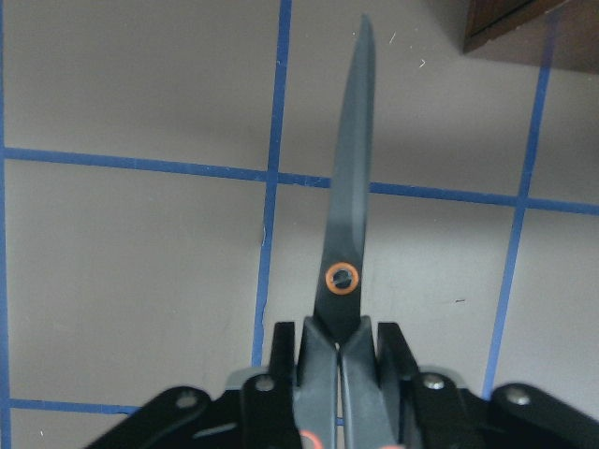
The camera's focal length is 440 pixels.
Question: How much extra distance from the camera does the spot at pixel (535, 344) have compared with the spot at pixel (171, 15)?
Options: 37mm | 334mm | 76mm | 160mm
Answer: 76mm

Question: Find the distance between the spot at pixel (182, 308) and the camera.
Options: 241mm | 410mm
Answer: 410mm

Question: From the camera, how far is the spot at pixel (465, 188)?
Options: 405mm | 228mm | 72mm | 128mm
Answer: 405mm

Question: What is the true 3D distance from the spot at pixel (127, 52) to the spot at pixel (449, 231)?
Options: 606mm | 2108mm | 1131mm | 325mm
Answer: 325mm

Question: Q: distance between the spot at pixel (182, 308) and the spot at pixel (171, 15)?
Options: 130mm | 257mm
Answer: 257mm

